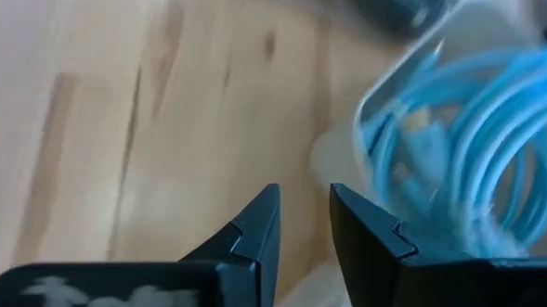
the light blue coil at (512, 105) z-depth (centimetres) = 15
the light blue coil alignment move from the tool axis (centimetres; use signs: + is right and up) = (10, 2)
